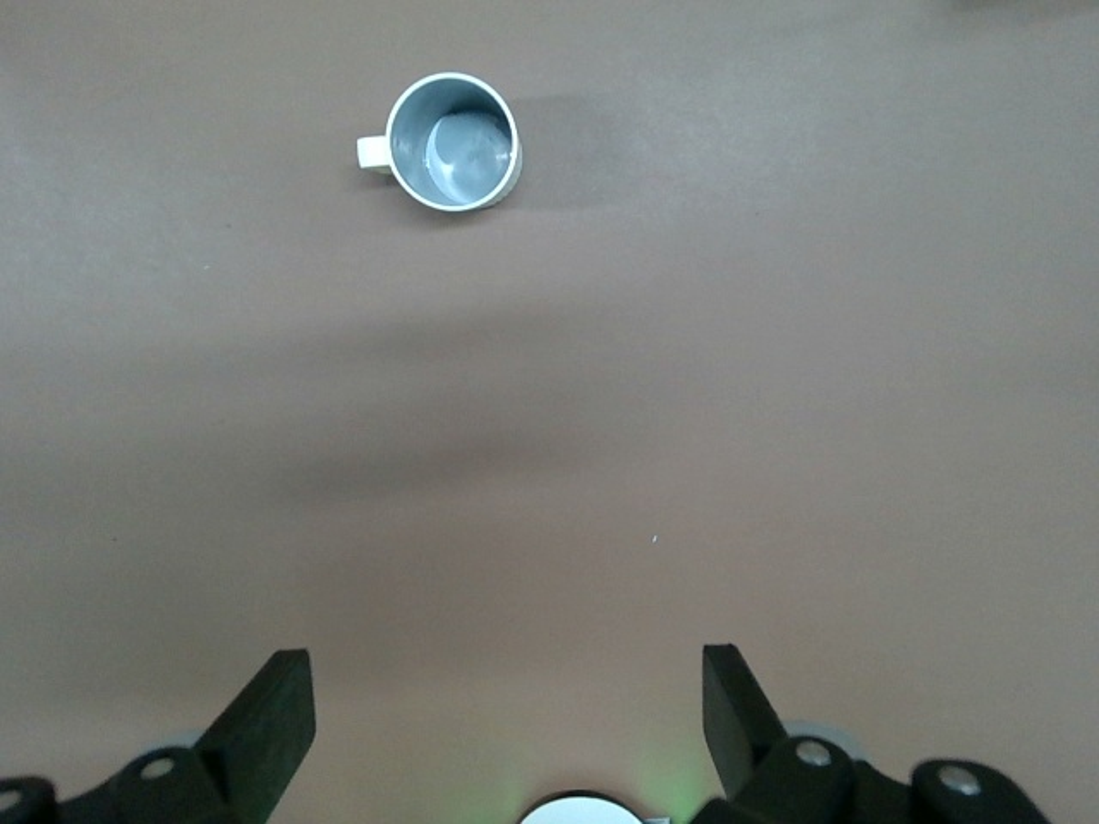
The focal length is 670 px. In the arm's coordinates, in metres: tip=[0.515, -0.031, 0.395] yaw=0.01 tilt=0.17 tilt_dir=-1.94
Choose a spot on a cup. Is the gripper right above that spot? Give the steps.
Cup: at (452, 150)
Spot straight below the gripper: (565, 356)
Offset right in the image ≈ -0.084 m
Offset up in the image ≈ 0.162 m
Image right, in the arm's axes = (cos(yaw), sin(yaw)) = (cos(0.01), sin(0.01)) = (1.000, 0.010)
Image up, in the arm's axes = (-sin(yaw), cos(yaw)) = (-0.010, 1.000)
Move = offset right × image right + offset up × image up = -0.084 × (1.000, 0.010) + 0.162 × (-0.010, 1.000) = (-0.086, 0.161) m
New position = tip + move = (0.515, -0.031) + (-0.086, 0.161) = (0.429, 0.130) m
Length of the move = √((-0.086)² + 0.161²) = 0.183 m
Lined up (within 0.02 m)? 0.183 ≥ 0.02, so no
